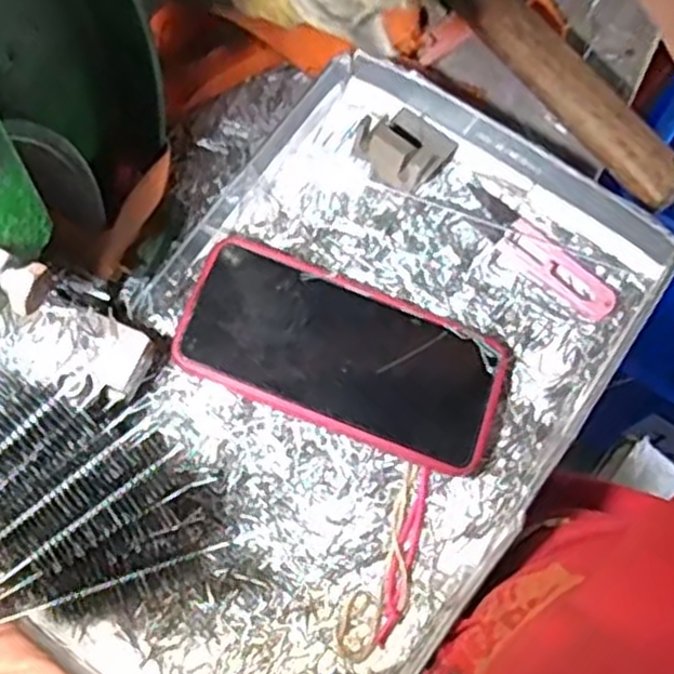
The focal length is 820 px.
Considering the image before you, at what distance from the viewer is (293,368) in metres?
0.403

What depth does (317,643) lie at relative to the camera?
0.380 metres

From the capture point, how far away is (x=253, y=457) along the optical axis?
399 mm

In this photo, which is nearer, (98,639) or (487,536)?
(98,639)

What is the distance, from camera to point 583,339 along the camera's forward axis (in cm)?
45.3

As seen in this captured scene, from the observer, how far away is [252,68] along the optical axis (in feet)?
1.621

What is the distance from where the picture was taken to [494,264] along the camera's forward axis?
461 mm

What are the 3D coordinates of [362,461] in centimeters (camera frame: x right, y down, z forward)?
(1.2, 6.5, 41.3)

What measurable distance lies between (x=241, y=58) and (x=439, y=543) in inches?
11.55

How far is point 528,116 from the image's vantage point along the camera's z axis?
1.648ft

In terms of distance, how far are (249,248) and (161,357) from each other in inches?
2.83

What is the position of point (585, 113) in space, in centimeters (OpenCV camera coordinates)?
(13.3, -11.8, 47.6)

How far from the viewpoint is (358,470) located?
1.350ft

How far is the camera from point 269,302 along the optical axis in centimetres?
41.4

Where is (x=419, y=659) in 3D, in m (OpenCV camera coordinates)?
(0.037, 0.150, 0.368)

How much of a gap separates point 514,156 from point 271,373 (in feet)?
0.598

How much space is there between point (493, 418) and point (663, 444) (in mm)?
706

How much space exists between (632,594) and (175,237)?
0.946 ft

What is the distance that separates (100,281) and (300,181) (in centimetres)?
14.1
